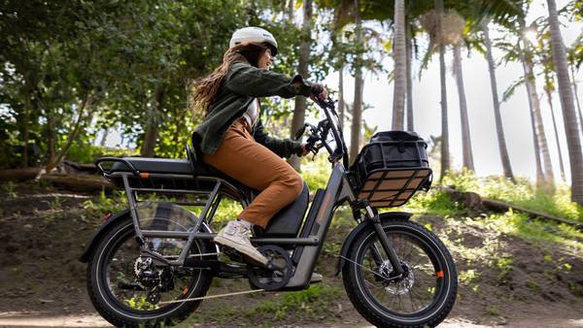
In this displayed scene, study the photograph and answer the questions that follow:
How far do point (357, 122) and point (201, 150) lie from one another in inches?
479

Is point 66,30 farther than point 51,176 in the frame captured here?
No

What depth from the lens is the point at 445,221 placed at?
7.80m

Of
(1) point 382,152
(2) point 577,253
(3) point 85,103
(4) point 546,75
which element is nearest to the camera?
(1) point 382,152

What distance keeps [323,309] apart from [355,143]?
10.5 metres

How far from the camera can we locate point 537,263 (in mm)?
6426

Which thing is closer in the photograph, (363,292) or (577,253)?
(363,292)

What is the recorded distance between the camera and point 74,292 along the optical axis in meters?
5.27

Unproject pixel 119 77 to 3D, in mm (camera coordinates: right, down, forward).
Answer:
(-2744, -1384, 8109)

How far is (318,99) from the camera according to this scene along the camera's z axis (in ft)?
11.0

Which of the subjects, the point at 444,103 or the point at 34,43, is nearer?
the point at 34,43

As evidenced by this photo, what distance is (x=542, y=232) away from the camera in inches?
322

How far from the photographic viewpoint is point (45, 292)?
527 cm

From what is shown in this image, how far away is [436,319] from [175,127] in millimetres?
9770

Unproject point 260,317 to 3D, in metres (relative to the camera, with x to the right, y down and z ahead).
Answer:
(-0.28, 1.40, 4.62)

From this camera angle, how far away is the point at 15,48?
803cm

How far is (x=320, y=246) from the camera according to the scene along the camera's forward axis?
3410mm

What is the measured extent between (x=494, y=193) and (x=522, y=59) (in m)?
11.9

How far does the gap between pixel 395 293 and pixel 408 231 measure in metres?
0.43

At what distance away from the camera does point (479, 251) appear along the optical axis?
658 cm

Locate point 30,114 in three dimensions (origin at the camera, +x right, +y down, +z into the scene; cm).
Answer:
(-460, -88, 899)

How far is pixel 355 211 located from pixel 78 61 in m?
6.22

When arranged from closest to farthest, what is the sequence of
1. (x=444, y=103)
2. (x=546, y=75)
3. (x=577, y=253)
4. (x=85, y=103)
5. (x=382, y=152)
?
1. (x=382, y=152)
2. (x=577, y=253)
3. (x=85, y=103)
4. (x=444, y=103)
5. (x=546, y=75)
